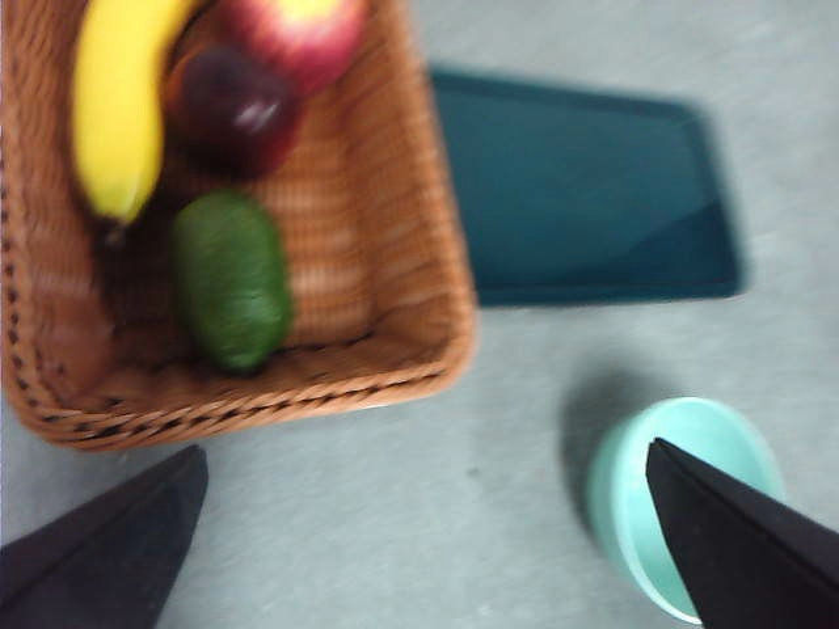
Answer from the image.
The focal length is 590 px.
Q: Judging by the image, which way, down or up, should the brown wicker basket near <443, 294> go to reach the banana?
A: Up.
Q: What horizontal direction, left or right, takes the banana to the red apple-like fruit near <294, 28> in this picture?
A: Right.
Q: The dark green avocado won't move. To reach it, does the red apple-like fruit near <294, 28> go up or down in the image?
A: Down.
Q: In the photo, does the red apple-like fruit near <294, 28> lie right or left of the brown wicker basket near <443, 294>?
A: Left.
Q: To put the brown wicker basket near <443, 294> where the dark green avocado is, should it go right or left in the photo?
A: Left.
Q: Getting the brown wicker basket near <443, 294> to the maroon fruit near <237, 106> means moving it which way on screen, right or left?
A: Left.
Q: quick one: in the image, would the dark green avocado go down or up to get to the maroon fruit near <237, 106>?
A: Up.
